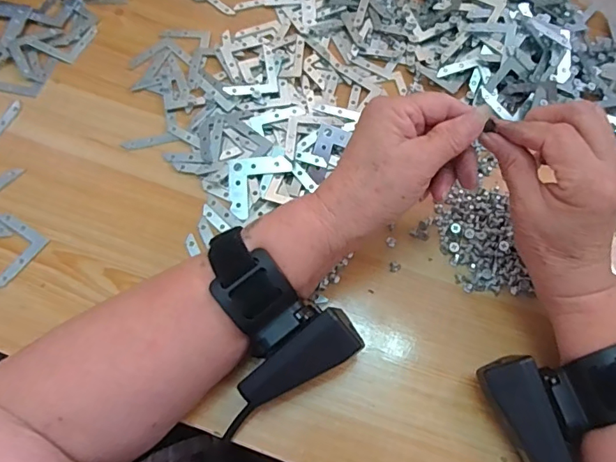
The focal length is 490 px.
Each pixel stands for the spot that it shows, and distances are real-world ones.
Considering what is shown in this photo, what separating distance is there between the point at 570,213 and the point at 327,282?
16.2cm

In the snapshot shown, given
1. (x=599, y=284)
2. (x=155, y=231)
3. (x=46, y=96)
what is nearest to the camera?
(x=599, y=284)

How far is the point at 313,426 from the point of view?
0.31m

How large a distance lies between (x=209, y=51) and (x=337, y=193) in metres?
0.23

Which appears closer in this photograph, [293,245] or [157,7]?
[293,245]

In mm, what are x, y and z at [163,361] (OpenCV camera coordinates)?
(-73, 66, 266)

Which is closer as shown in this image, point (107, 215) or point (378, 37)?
point (107, 215)

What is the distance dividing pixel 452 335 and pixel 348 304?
2.86 inches

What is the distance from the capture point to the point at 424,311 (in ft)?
1.09

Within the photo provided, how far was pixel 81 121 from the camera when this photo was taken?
1.306 ft

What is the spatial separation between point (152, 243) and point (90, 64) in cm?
17.8

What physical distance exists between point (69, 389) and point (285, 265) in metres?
0.12

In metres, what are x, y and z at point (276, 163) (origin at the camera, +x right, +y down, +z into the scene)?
(-0.023, -0.050, 0.364)

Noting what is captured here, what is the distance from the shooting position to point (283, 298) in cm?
27.4

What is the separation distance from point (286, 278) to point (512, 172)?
0.474 ft

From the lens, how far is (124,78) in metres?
0.42

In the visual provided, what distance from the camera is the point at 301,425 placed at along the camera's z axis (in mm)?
311

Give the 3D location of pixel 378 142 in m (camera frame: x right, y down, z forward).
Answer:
(0.039, -0.049, 0.266)

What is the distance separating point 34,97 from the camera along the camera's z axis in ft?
1.35

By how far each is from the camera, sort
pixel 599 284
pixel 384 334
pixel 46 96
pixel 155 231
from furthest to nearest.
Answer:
pixel 46 96 > pixel 155 231 > pixel 384 334 > pixel 599 284

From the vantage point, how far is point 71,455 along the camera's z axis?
263 millimetres

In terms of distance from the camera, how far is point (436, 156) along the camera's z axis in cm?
26.6

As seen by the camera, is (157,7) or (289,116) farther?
(157,7)
